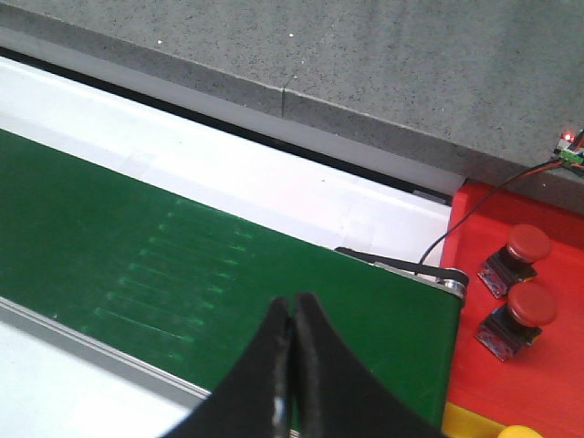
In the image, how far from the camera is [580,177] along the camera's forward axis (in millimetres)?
435

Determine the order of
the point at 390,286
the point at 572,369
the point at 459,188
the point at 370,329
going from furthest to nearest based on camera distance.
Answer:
1. the point at 459,188
2. the point at 572,369
3. the point at 390,286
4. the point at 370,329

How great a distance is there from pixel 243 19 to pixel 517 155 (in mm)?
369

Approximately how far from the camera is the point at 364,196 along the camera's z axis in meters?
0.530

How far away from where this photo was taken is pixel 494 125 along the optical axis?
47.9 cm

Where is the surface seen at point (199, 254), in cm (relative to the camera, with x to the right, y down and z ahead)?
(-7.6, 3.9, 38.2)

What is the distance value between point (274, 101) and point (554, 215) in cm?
32.3

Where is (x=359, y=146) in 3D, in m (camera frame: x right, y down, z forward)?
(0.083, -0.072, 0.522)

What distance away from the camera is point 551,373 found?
0.404m

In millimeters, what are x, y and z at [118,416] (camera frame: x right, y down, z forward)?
(-137, 167, 364)

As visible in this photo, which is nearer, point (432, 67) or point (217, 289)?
point (217, 289)

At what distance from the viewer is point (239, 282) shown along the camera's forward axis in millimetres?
367

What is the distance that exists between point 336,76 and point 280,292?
0.275 meters

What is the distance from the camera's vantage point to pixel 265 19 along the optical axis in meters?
0.588

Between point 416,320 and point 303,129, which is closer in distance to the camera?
point 416,320

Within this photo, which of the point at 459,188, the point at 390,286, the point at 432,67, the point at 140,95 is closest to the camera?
the point at 390,286

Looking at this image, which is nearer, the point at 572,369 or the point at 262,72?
the point at 572,369

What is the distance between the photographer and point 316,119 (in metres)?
0.504

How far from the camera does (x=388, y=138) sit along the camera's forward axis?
0.483 meters

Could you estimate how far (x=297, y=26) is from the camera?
1.913ft

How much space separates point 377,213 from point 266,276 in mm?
192

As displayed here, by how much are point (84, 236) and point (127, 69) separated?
0.283 meters

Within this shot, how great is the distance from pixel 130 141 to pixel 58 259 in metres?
0.230
